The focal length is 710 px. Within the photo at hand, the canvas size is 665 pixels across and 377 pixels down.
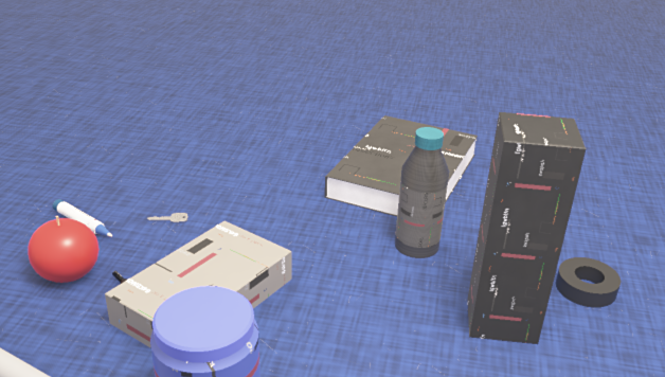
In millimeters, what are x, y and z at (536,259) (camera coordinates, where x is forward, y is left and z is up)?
(639, -186, -65)

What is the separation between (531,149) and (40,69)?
3.198 feet

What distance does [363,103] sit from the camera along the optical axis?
1.191 metres

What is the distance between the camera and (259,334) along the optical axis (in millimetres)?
692

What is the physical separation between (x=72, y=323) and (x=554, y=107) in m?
0.856

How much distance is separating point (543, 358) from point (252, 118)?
2.044ft

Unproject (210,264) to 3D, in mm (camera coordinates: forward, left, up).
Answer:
(724, 124, -77)

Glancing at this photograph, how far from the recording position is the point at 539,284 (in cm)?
65.2

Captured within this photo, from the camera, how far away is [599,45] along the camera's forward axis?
1.511 meters

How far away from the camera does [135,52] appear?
1359mm

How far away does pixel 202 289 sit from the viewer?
582 mm

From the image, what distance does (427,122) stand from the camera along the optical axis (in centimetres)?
113.5

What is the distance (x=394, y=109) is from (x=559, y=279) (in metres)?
0.494

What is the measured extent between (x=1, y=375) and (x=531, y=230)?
47.4 centimetres

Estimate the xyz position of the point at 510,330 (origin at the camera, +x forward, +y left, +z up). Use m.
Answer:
(0.684, -0.175, -0.139)

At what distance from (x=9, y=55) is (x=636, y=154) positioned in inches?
43.19

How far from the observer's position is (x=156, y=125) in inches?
42.86

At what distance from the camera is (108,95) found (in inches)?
46.41
